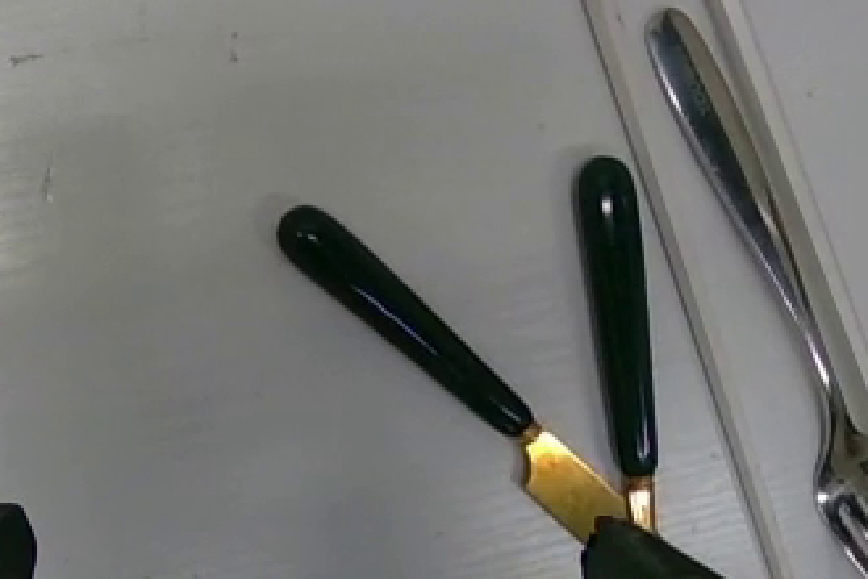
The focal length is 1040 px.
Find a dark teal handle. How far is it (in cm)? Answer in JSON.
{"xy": [608, 211], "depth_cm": 25.8}
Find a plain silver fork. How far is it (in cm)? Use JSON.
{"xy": [858, 503], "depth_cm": 30.3}
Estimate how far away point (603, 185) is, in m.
0.26
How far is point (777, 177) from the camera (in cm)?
27.3
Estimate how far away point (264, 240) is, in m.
0.24
